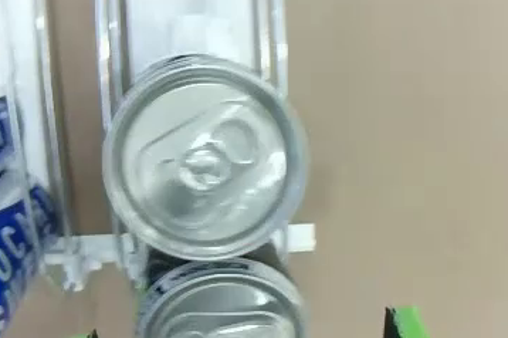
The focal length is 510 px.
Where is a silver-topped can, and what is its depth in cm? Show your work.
Pixel: (206, 155)
Opposite edges: (118, 112), (294, 210)
Span in pixels = √((294 - 118)² + (210 - 112)²) = 201 px
Real span ≈ 5.4 cm
Distance = focal length × real span / span in pixels = 510 × 5.4 / 201 = 13.7 cm
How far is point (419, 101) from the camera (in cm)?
28.9
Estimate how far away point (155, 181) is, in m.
0.134
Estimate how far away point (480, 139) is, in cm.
29.9
